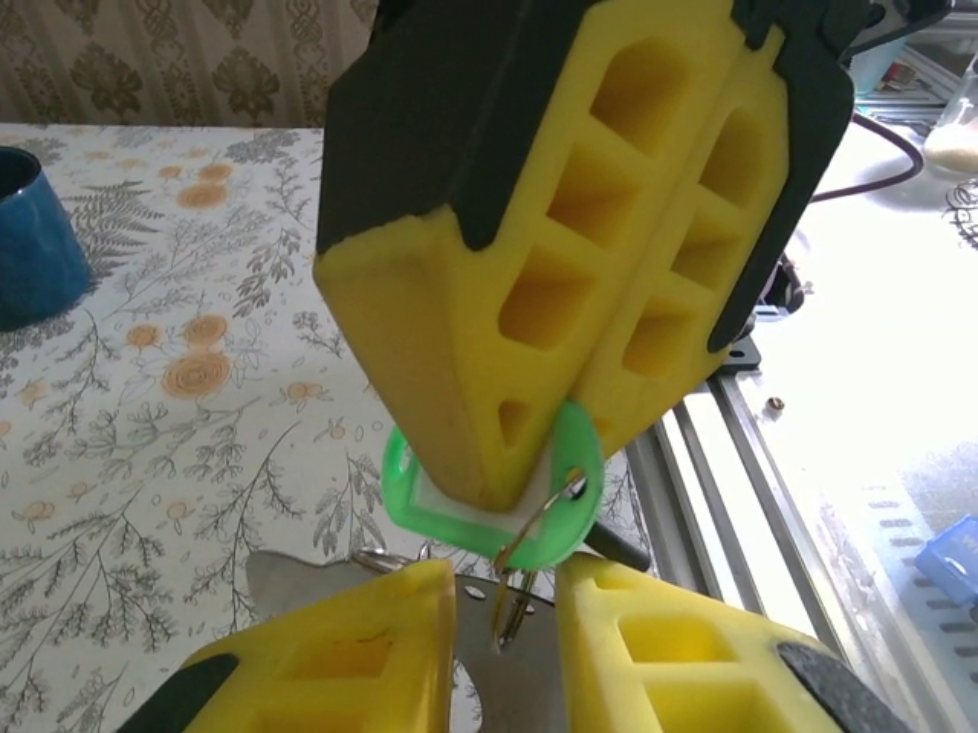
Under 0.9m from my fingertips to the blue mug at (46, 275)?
yes
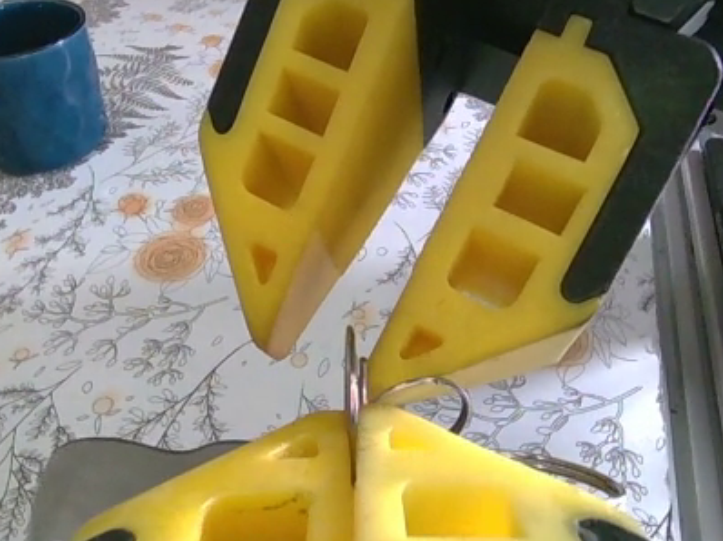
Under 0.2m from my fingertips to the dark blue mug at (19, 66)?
no
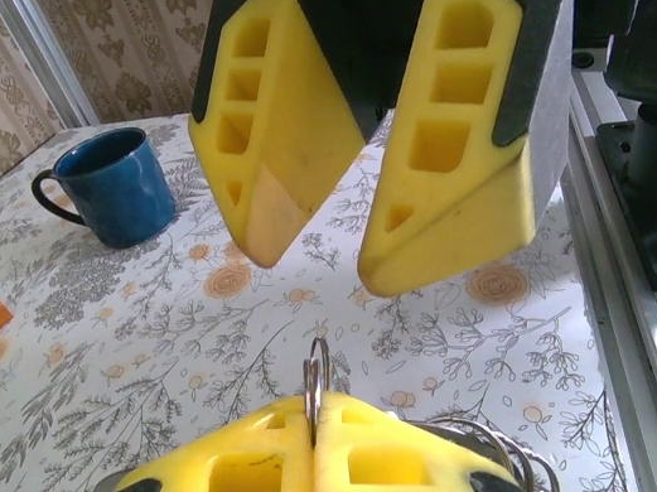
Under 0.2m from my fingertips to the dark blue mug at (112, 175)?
no
